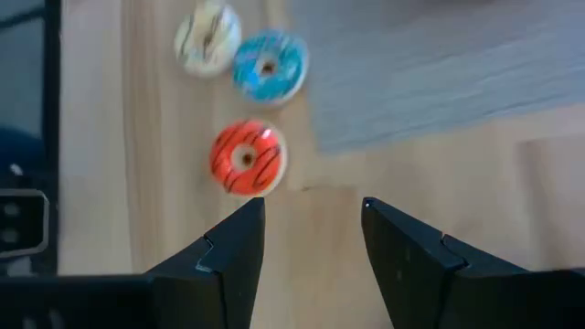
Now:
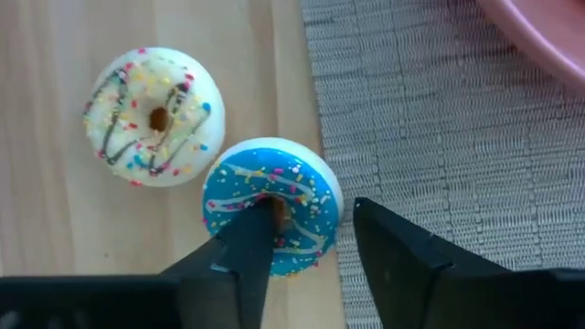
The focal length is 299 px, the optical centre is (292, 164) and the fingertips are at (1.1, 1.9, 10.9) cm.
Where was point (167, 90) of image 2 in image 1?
[212, 20]
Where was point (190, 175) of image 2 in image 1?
[222, 66]
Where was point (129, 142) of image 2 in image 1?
[193, 47]
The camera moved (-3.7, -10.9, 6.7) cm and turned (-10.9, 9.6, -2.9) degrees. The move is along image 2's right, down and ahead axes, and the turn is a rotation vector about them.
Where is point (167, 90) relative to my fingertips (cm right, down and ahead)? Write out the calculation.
Match in image 1: (212, 20)
Lens distortion: small
With the camera's turn undone = (212, 20) rotated by (10.9, -9.6, 2.9) degrees = (151, -78)
Disparity in y = -78 - 90 = -168 px
Pixels from centre = -78 - 164 = -242 px
Depth = (focal length · move down - pixels from centre · move ahead) / disparity = (299 · (-10.9) - (-242) · 6.7) / (-168) = (-3259.1 - (-1621.4)) / (-168) = -1637.7 / (-168) = 9.7 cm
Right of the camera = (x - centre x) · depth / focal length = (167 - 292) · 9.7 / 299 = -4.1 cm
Down from the camera = (y - centre y) · depth / focal length = (90 - 164) · 9.7 / 299 = -2.4 cm
From the fingertips = (right, down, depth) - fingertips = (-4.1, -2.4, 9.7) - (1.1, 1.9, 10.9) = (-5.2, -4.3, -1.2) cm
If I closed now, would that point be between the fingertips? no
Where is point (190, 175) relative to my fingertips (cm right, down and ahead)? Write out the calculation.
Match in image 1: (222, 66)
Lens distortion: small
With the camera's turn undone = (222, 66) rotated by (10.9, -9.6, 2.9) degrees = (165, -16)
Disparity in y = -16 - 175 = -191 px
Pixels from centre = -16 - 164 = -180 px
Depth = (focal length · move down - pixels from centre · move ahead) / disparity = (299 · (-10.9) - (-180) · 6.7) / (-191) = (-3259.1 - (-1206)) / (-191) = -2053.1 / (-191) = 10.7 cm
Right of the camera = (x - centre x) · depth / focal length = (190 - 292) · 10.7 / 299 = -3.7 cm
Down from the camera = (y - centre y) · depth / focal length = (175 - 164) · 10.7 / 299 = 0.4 cm
From the fingertips = (right, down, depth) - fingertips = (-3.7, 0.4, 10.7) - (1.1, 1.9, 10.9) = (-4.8, -1.5, -0.2) cm
If I closed now, would that point be between the fingertips? maybe
